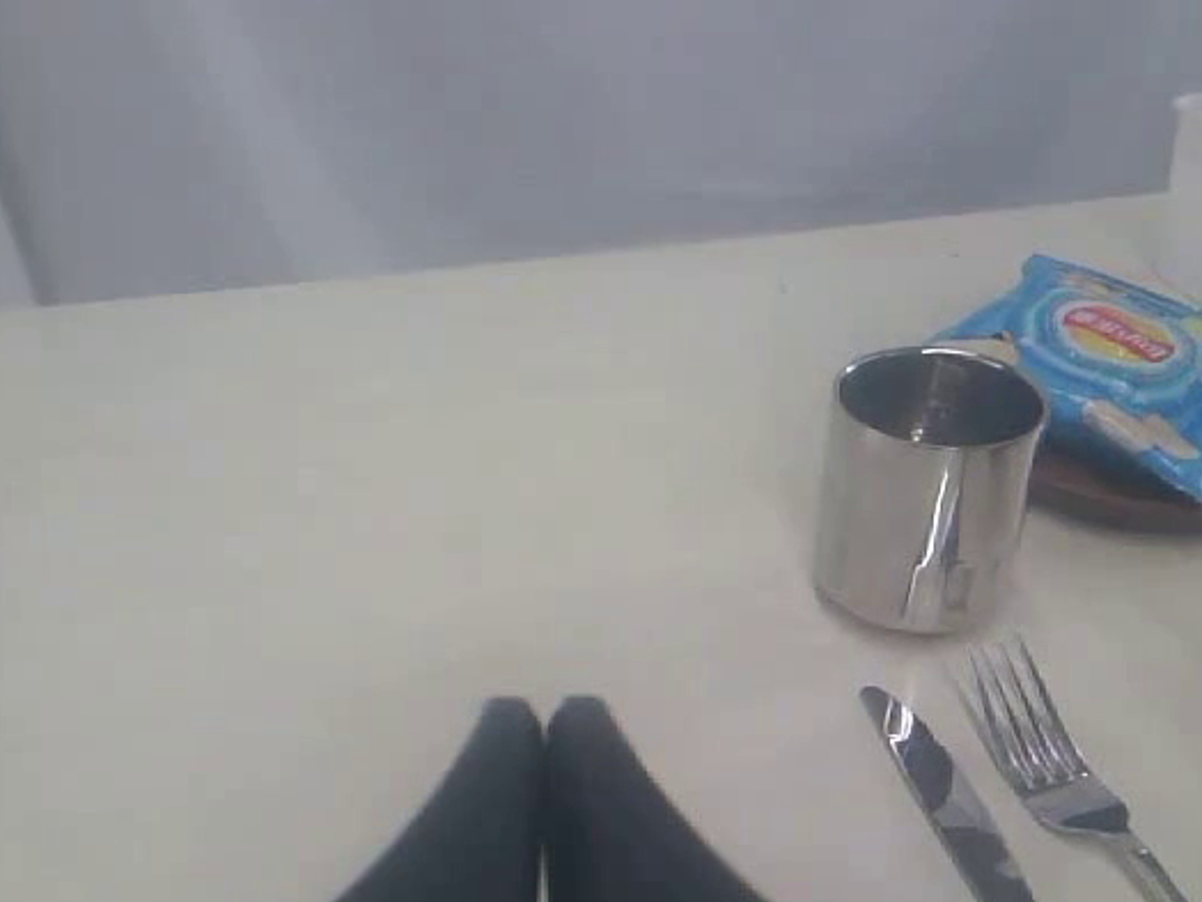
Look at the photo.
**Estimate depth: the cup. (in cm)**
Around 34.9 centimeters.

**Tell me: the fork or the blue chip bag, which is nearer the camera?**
The fork.

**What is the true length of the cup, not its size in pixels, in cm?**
Around 9.7 centimeters.

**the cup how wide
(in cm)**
Around 6.2 centimeters.

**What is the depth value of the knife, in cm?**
Around 33.3 centimeters.

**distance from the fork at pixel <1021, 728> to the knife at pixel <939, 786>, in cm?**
Around 3.8 centimeters.

